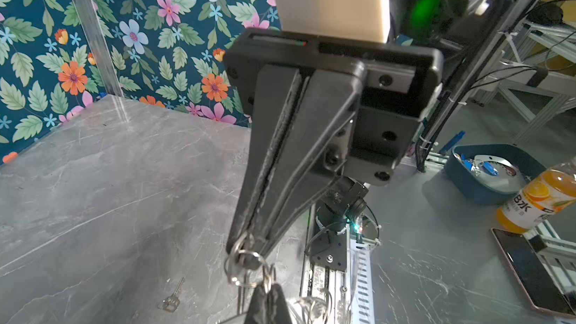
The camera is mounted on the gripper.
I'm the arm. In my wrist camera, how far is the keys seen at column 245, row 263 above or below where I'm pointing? 1.5 centimeters up
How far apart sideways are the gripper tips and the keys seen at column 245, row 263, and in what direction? 0.8 centimeters to the left
